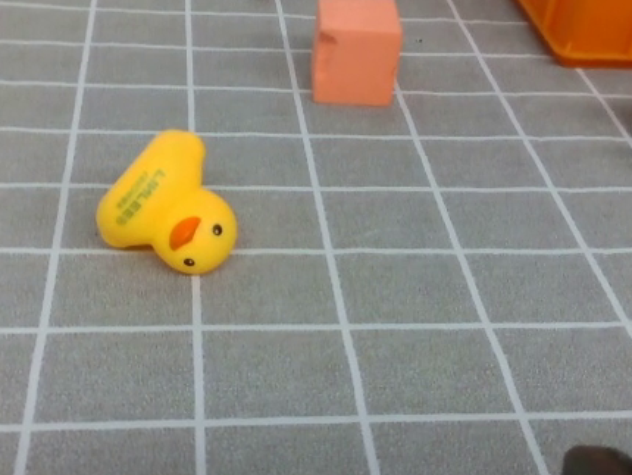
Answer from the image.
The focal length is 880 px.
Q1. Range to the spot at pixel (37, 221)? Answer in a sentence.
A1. The estimated depth of the spot at pixel (37, 221) from the camera is 0.328 m.

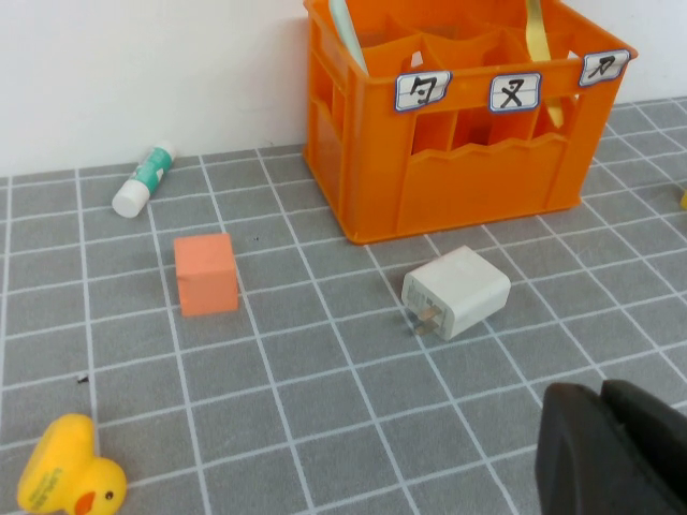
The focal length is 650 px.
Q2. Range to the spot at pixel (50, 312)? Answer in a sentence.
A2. The estimated depth of the spot at pixel (50, 312) from the camera is 0.421 m.

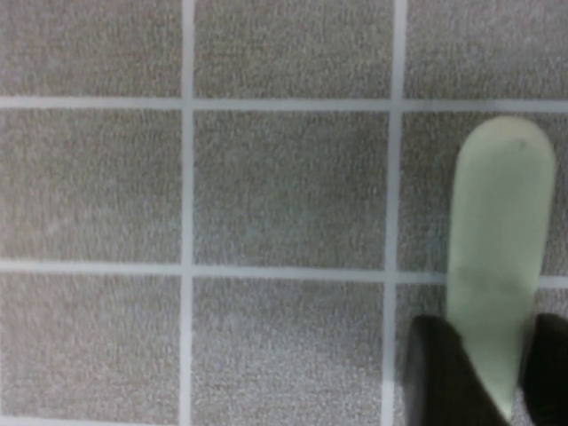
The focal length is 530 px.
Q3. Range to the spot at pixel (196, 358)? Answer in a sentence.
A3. The estimated depth of the spot at pixel (196, 358) from the camera is 0.141 m.

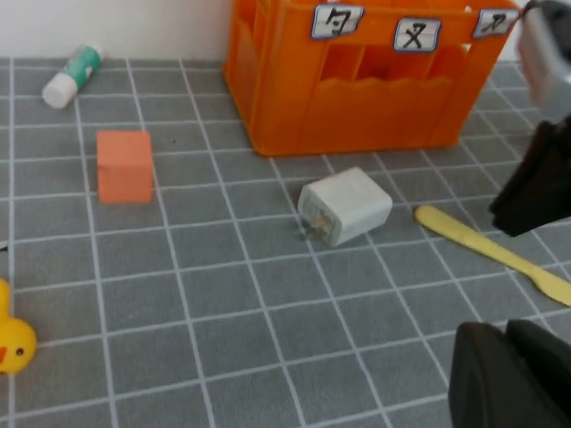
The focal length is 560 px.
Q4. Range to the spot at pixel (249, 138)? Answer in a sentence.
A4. The estimated depth of the spot at pixel (249, 138) from the camera is 0.499 m.

